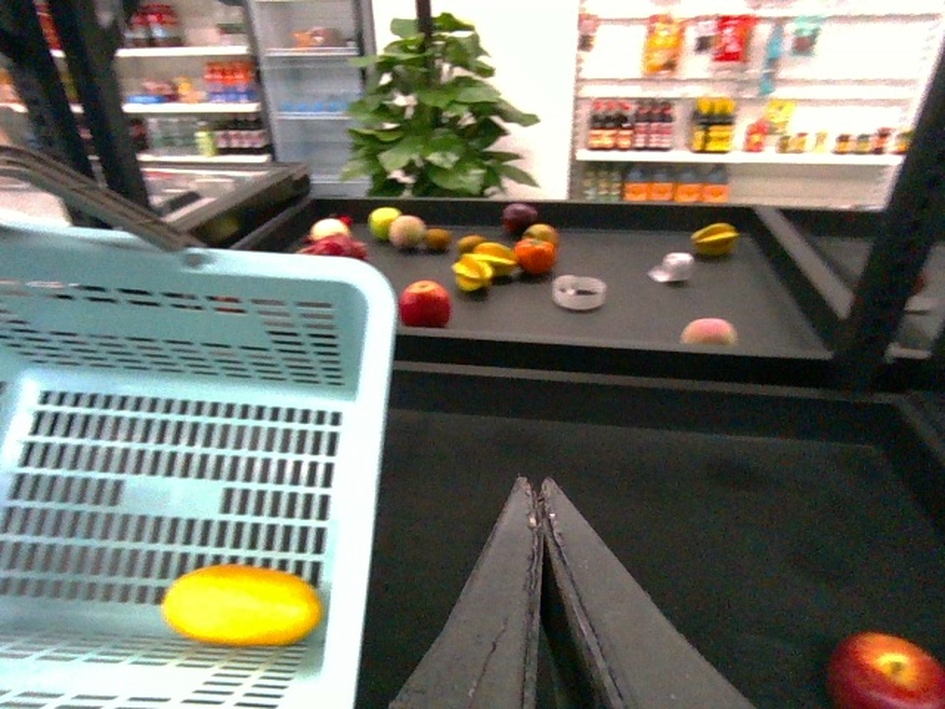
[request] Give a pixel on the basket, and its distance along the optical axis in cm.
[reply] <192, 319>, 42.0 centimetres
